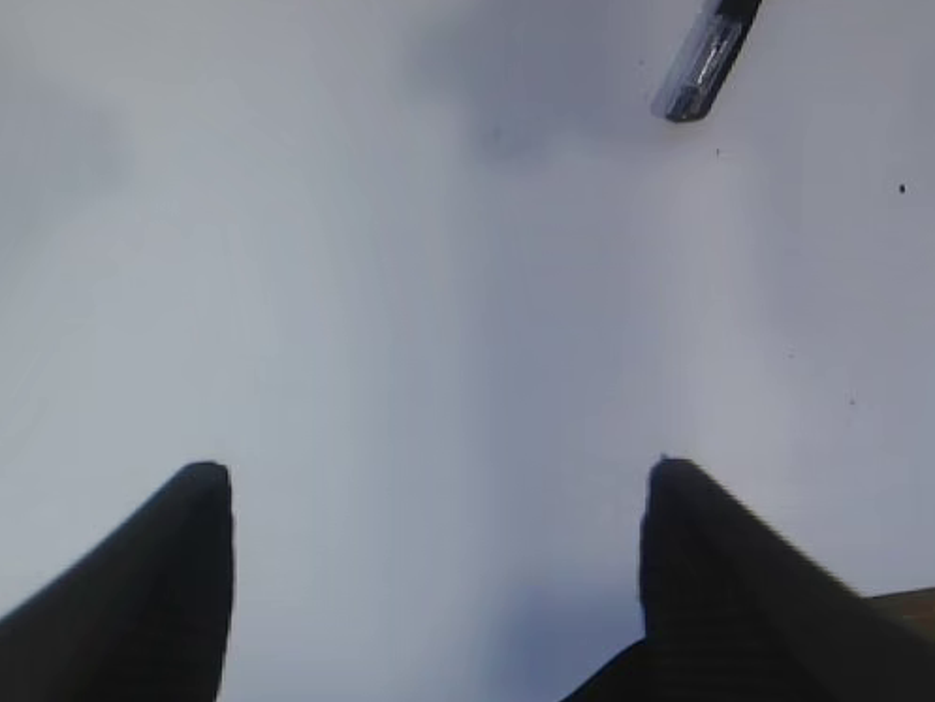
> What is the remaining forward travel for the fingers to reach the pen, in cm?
21.8
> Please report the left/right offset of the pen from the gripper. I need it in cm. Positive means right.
9.7
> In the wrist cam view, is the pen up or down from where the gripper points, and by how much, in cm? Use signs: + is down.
-3.9
